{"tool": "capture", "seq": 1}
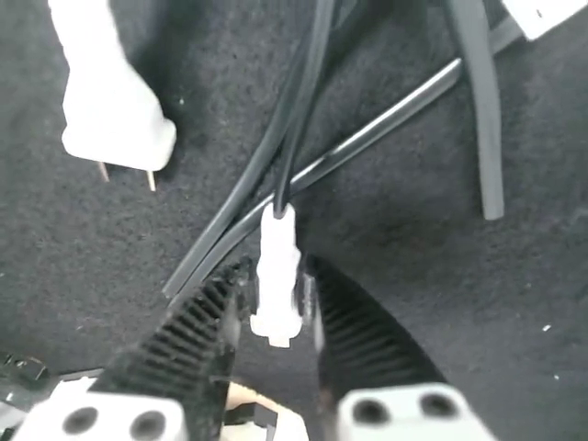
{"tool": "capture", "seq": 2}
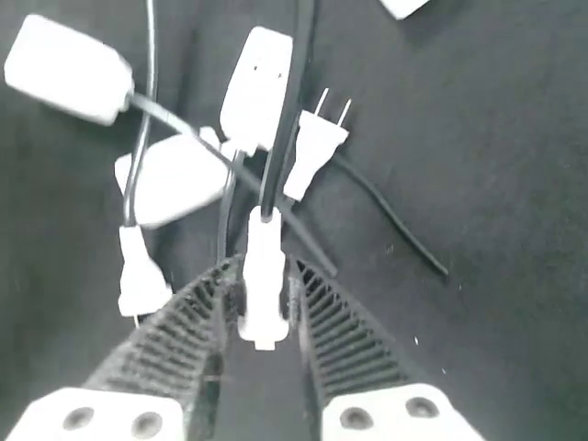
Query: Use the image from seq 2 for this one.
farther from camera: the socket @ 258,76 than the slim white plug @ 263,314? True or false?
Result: true
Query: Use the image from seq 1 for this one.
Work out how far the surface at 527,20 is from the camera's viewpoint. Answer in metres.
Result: The camera sees the surface at 527,20 at a depth of 0.075 m.
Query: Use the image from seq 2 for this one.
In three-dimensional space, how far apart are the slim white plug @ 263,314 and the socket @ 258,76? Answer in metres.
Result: In the real scene, the slim white plug @ 263,314 and the socket @ 258,76 are separated by 0.110 m, point to point.
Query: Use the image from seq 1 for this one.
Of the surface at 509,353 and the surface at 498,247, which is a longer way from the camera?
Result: Of the two, the surface at 509,353 and the surface at 498,247, the farther is the surface at 509,353.
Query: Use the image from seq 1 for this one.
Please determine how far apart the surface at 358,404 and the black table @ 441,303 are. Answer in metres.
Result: distance from the surface at 358,404 to the black table @ 441,303 is roughly 0.059 m
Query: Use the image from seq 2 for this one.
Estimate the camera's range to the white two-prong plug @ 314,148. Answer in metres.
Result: Relative to the camera, the white two-prong plug @ 314,148 sits at a depth of 0.190 m.
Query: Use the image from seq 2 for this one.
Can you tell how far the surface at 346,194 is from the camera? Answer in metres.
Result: From the lens, the surface at 346,194 is about 0.207 m away.
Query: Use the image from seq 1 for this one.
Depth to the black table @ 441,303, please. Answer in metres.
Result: The distance between the camera and the black table @ 441,303 comes out to 0.127 m.
